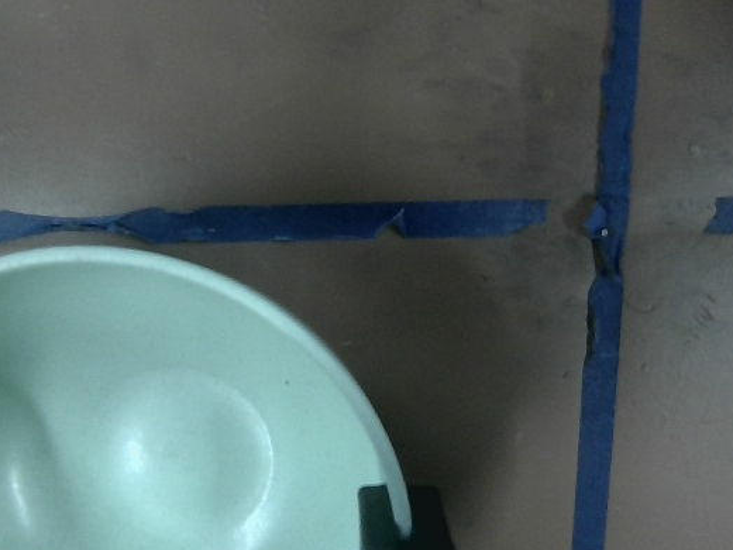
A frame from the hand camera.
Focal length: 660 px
viewer distance to point x=510, y=237	182 mm
closer: point x=103, y=384 or point x=440, y=528	Point x=440, y=528
point x=626, y=399 depth value	191 mm
camera-to-point x=386, y=453 distance	137 mm
point x=286, y=437 range from camera	179 mm
depth reading for point x=334, y=506	172 mm
distance from point x=510, y=237 to point x=286, y=437	83 mm
